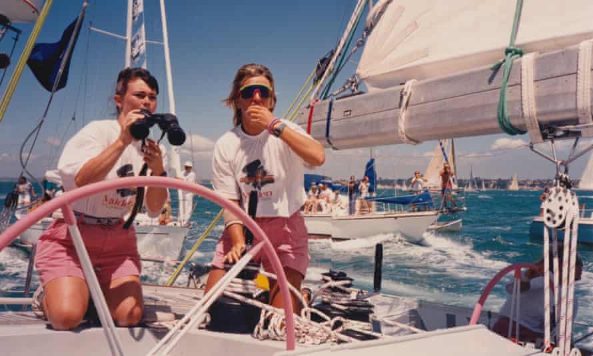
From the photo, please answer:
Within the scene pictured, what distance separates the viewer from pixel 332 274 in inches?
102

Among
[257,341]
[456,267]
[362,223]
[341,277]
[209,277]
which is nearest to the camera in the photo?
[257,341]

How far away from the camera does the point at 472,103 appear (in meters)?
2.14

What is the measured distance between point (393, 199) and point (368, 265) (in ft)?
18.7

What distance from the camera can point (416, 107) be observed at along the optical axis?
2.39 metres

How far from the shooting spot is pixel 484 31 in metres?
2.26

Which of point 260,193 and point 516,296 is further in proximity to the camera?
point 516,296

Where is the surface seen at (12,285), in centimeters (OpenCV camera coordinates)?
(-560, 213, 838)

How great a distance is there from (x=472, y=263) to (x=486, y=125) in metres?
13.5

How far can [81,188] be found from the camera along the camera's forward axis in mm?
877

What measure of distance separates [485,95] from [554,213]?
2.09 ft

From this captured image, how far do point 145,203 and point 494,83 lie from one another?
1.79 meters

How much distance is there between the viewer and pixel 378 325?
9.48 feet

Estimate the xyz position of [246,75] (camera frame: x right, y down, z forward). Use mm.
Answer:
(-249, -517, 2129)

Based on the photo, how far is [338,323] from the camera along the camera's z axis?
91.2 inches

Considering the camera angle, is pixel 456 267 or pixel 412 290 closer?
pixel 412 290

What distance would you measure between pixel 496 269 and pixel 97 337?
13.6 metres

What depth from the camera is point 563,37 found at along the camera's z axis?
6.52 ft

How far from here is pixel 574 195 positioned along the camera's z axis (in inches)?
73.4

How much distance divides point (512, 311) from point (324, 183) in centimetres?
2159

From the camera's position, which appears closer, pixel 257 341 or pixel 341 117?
pixel 257 341

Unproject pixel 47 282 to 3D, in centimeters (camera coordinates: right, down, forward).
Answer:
(-109, 46, 186)

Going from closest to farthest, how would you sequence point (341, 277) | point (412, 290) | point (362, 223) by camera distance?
point (341, 277) < point (412, 290) < point (362, 223)
